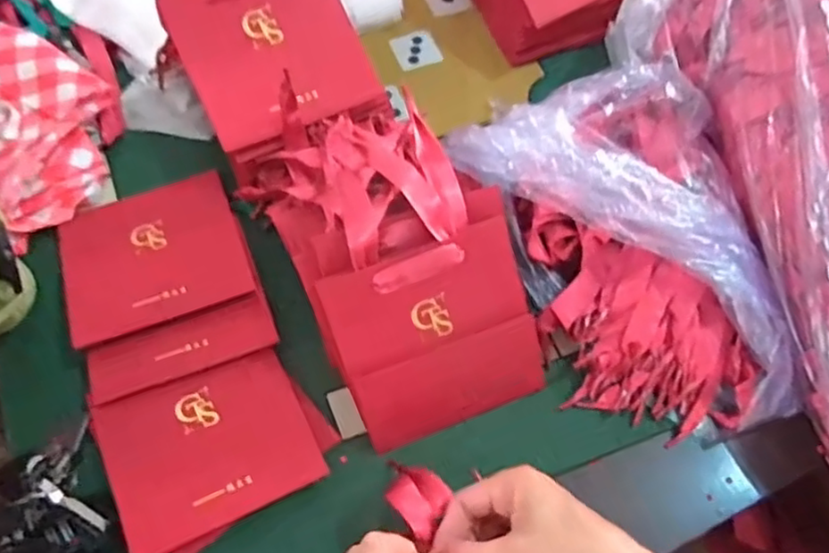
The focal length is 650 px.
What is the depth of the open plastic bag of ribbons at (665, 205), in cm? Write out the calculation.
Edge pixels: (477, 125), (792, 416)
Physical span ≈ 32.7 cm
Span in the image = √((792 − 477)² + (416 − 125)²) = 429 px
Depth = focal length × physical span / span in the image = 650 × 32.7 / 429 = 49.5 cm
